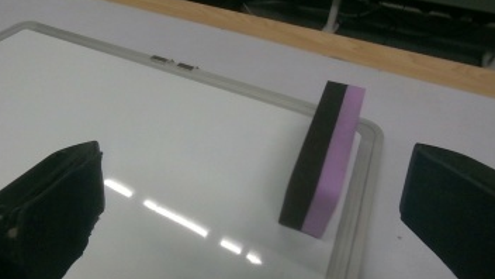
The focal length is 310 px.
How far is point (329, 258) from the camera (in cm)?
18.7
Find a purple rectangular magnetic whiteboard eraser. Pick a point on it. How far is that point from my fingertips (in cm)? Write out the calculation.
Where the fingertips would meet: pixel (244, 154), depth ≈ 11.2 cm
Purple rectangular magnetic whiteboard eraser: pixel (314, 188), depth ≈ 16.6 cm
Ahead = object depth − fingertip depth = 16.6 − 11.2 = 5.4 cm
Right of the fingertips ≈ 4.2 cm
Down from the fingertips ≈ 2.2 cm
Straight-line distance = √(ahead² + right² + down²) = √(5.4² + 4.2² + 2.2²) = 7.2 cm
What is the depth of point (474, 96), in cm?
31.1
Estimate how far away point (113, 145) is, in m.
0.251
